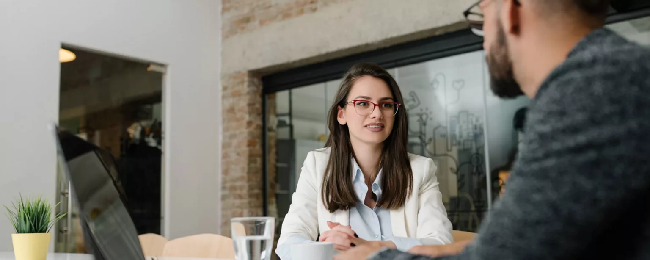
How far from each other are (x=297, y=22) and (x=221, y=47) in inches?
38.4

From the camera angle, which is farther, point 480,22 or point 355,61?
point 355,61

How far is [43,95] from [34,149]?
0.39 meters

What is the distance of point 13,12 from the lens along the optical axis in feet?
11.9

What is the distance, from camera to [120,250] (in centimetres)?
85

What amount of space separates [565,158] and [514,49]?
0.21 meters

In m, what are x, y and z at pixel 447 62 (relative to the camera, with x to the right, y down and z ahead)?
(0.84, -0.46, 3.65)

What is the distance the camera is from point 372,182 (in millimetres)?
2008

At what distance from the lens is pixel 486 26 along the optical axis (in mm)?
706

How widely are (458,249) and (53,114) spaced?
3756 mm

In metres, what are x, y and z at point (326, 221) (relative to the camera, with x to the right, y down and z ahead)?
(0.01, 0.33, 1.92)

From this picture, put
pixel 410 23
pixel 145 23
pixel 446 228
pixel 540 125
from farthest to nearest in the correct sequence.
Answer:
pixel 145 23 → pixel 410 23 → pixel 446 228 → pixel 540 125

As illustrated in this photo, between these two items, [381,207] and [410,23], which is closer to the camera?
[381,207]

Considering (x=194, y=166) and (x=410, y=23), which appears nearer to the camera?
(x=410, y=23)

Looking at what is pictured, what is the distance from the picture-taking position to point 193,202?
15.0 ft

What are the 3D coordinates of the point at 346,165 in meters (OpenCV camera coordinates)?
(0.08, 0.14, 2.00)

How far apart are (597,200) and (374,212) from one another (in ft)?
4.70

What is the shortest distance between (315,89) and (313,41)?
1.42 feet

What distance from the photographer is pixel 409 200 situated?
189 centimetres

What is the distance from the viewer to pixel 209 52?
191 inches

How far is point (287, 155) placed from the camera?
15.2 ft

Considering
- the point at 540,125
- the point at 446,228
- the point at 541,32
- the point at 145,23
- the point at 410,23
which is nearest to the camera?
the point at 540,125

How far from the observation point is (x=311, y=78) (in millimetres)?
4453
